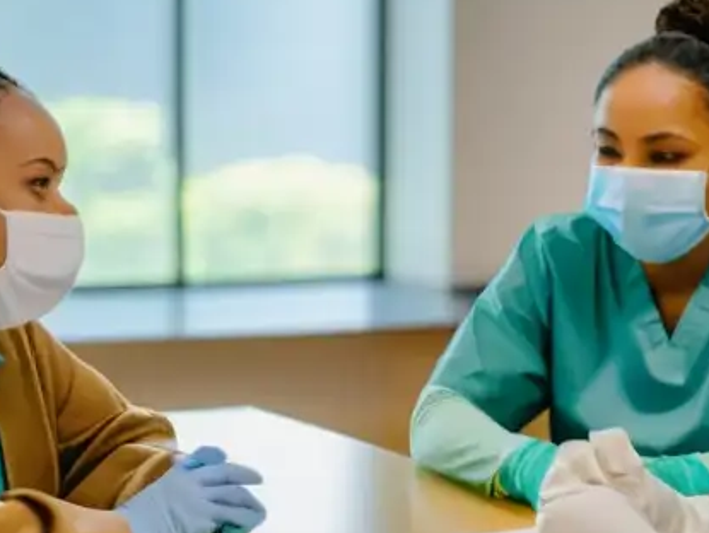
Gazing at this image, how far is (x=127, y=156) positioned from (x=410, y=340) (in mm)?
816

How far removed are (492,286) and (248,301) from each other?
183 centimetres

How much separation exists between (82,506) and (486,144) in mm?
2542

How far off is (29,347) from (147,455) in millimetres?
168

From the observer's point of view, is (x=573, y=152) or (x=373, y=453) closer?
(x=373, y=453)

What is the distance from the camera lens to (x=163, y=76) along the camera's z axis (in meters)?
4.57

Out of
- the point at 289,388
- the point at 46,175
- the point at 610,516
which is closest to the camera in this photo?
the point at 610,516

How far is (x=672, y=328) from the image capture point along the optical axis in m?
2.61

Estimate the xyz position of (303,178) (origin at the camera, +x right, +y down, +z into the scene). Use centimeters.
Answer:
(-12, -20, 475)

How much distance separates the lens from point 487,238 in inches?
180

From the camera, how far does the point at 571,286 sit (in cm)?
265

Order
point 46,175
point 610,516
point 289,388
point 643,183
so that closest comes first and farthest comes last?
point 610,516 < point 46,175 < point 643,183 < point 289,388

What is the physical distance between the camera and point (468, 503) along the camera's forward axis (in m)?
2.34

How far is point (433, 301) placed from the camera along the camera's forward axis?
444cm

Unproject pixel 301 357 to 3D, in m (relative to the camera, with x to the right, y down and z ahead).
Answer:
(-0.10, 0.18, 4.11)

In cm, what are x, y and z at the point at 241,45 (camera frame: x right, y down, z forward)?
(-25, -49, 465)

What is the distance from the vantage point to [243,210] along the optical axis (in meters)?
4.69

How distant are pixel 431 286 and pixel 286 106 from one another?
1.72 feet

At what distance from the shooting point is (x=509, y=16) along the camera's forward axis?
4532mm

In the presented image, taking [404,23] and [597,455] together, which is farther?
[404,23]

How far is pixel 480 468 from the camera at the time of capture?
239 cm

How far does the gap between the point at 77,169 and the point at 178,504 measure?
255 cm

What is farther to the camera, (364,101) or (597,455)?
(364,101)
